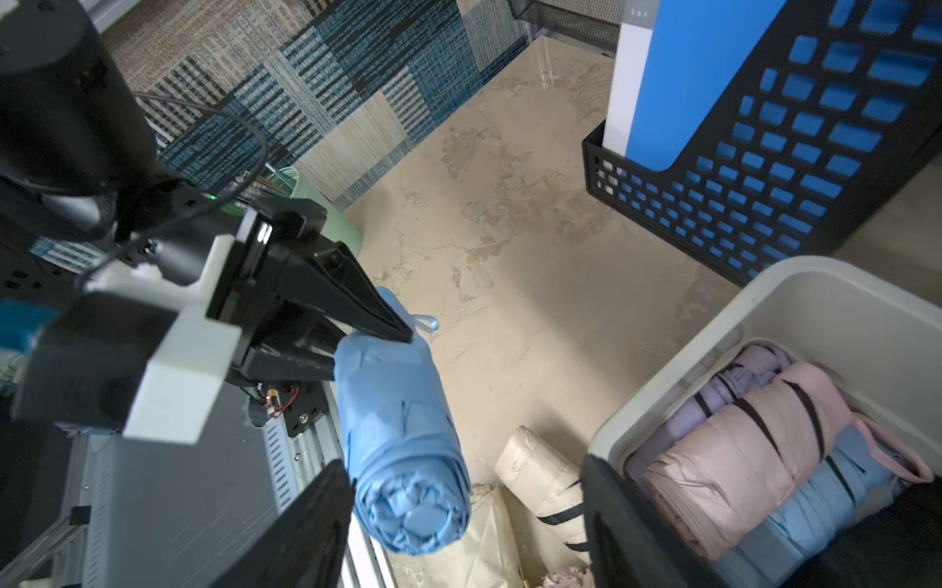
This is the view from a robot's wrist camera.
Depth-wise, along the approach, the black perforated file holder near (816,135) lies in front of the fingers by 7 inches.
The side of the gripper that the black perforated file holder is on is the right.
In the wrist camera frame, the gripper points at the black perforated file holder by going up.
